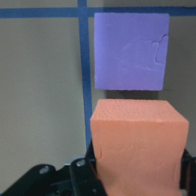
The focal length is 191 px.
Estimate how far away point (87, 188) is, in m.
0.080
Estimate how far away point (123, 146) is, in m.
0.116
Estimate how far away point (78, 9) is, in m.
0.197
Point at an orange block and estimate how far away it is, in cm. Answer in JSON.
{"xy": [138, 146], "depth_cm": 11.7}
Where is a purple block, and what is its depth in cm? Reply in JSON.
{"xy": [131, 50], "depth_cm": 14.9}
